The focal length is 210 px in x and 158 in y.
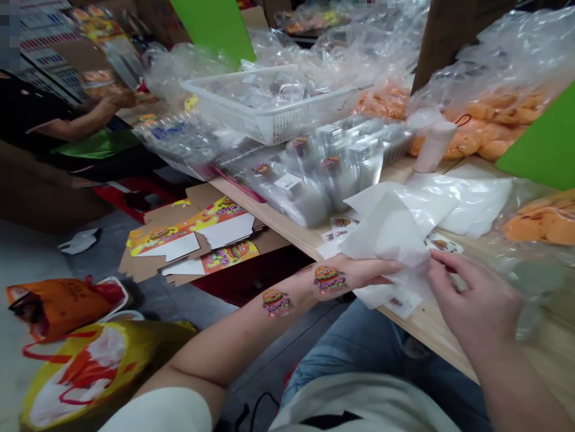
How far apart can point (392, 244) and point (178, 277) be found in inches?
24.00

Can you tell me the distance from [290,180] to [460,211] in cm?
39.6

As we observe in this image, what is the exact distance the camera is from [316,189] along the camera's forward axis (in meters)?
0.411

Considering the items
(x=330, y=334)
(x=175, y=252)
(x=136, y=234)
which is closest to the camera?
(x=330, y=334)

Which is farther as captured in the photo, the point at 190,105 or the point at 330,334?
the point at 190,105

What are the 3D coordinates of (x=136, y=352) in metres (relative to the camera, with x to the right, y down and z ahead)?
(-0.509, 0.618, 0.773)

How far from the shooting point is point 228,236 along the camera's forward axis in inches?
27.31

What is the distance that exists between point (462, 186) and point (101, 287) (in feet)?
5.887

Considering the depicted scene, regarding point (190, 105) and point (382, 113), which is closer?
point (382, 113)

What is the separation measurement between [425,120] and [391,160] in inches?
6.10

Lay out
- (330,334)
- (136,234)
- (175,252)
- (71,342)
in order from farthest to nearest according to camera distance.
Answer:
(71,342), (136,234), (175,252), (330,334)

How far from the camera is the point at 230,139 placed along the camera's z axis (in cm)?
66.5

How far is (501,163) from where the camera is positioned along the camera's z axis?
500mm

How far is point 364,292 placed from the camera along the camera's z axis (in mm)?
375

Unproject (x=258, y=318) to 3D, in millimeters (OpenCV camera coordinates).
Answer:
(-31, 150, 233)

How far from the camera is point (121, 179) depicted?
142.6 centimetres

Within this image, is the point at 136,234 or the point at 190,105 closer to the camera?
the point at 136,234

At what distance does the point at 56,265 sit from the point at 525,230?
8.287ft

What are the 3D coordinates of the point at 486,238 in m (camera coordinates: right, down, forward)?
(0.424, 0.064, 0.399)

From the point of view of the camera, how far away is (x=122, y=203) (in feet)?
5.154

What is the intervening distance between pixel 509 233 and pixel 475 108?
43.2 cm

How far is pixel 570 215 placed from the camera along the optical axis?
0.305 m

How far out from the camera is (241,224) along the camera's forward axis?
2.549 feet
